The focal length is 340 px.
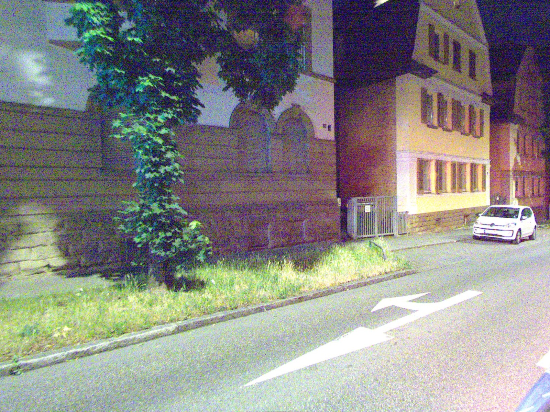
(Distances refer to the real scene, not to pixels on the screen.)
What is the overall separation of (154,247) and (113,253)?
2710mm

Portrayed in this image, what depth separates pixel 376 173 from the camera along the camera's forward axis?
51.9 ft

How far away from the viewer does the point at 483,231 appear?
44.9 ft

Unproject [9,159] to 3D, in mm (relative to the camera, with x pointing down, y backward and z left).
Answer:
(-784, -6030, 4608)

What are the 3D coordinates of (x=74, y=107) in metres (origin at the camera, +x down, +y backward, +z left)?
(-1.83, -6.65, 3.87)

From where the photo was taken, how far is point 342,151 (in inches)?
680

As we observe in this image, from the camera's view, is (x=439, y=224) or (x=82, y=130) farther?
(x=439, y=224)

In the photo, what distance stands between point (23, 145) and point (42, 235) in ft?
5.20

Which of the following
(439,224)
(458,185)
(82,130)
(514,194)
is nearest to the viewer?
(82,130)

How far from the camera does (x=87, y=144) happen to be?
6779 mm

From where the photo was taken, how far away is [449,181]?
17.1 meters

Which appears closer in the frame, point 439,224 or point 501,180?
point 439,224

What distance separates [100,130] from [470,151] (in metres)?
18.1

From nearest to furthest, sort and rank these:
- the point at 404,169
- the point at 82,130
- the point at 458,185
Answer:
the point at 82,130
the point at 404,169
the point at 458,185

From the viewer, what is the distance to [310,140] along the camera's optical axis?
34.9ft

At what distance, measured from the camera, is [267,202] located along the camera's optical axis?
9.62m

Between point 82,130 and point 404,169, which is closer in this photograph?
point 82,130

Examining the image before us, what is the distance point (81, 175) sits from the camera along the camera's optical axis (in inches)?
265

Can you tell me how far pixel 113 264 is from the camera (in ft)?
23.3

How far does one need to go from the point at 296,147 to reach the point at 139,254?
21.5 ft

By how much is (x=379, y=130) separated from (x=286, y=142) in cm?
710

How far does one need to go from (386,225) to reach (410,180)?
7.49 ft

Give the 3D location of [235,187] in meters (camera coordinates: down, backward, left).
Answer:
(-0.47, -8.93, 1.04)
